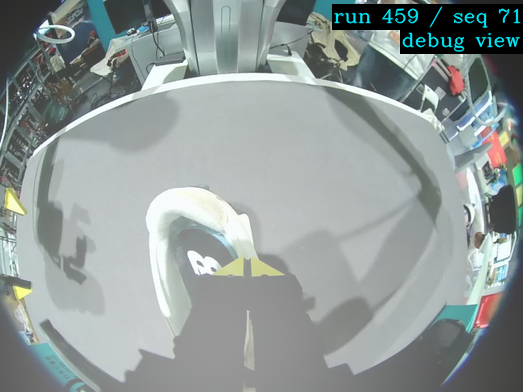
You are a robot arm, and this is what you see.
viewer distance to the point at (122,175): 0.21 m.
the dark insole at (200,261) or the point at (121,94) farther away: The point at (121,94).
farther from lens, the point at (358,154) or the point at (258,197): The point at (358,154).
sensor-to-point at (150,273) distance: 0.17 m.
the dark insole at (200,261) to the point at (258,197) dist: 0.12 m.
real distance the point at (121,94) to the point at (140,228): 1.73 m.
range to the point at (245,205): 0.21 m.
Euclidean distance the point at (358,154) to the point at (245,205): 0.21 m.
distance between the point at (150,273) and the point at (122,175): 0.15 m.
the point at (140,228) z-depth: 0.19 m.
